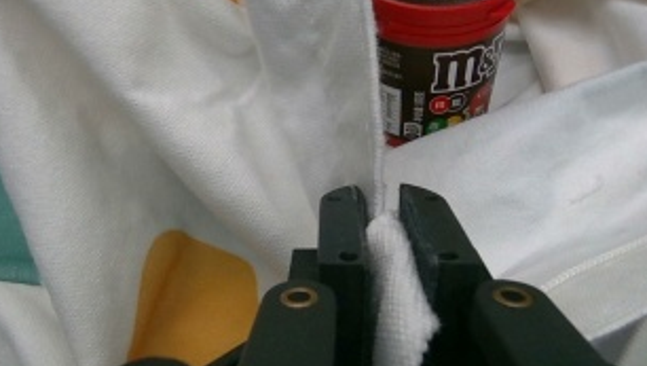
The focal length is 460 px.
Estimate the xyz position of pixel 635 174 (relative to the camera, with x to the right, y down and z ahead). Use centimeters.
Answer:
(11.7, -0.3, 16.9)

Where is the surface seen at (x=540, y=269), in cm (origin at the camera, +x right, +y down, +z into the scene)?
(6.7, 2.7, 14.0)

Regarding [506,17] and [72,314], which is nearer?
[72,314]

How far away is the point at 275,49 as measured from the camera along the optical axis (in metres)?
0.128

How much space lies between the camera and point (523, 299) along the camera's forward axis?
0.070 m

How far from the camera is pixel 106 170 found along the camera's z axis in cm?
13.4

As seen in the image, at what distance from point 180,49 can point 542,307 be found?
0.397 feet

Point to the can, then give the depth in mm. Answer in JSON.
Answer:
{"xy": [440, 41], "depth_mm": 178}

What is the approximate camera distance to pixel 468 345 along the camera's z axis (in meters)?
0.076

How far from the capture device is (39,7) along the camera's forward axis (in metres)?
0.110

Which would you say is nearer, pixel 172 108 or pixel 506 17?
pixel 172 108

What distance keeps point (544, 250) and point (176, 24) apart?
0.136 meters

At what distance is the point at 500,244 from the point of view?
0.149m

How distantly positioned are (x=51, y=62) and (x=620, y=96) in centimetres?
19.8

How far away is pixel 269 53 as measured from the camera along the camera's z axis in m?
0.130

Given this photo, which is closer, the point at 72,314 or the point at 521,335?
the point at 521,335

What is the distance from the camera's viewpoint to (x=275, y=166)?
13.9 centimetres

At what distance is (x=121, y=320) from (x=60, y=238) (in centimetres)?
2.8
